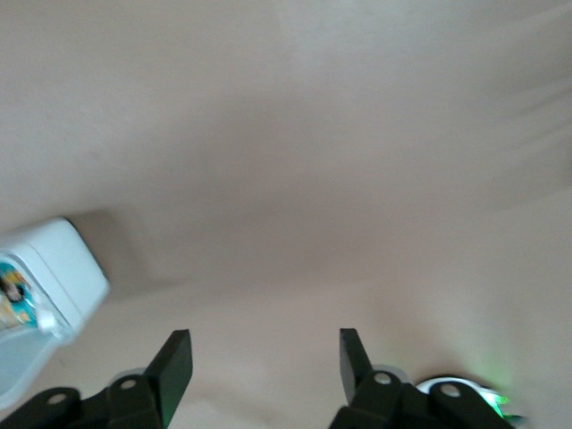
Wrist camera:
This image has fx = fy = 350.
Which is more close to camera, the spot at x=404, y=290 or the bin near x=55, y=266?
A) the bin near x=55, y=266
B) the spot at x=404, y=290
A

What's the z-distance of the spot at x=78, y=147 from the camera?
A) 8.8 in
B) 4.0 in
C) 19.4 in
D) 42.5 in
C

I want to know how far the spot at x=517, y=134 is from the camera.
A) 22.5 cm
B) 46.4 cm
B

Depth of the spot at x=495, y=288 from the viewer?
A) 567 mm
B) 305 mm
A

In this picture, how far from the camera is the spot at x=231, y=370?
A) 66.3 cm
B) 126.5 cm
A

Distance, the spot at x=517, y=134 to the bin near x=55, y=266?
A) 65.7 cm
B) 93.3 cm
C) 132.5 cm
A

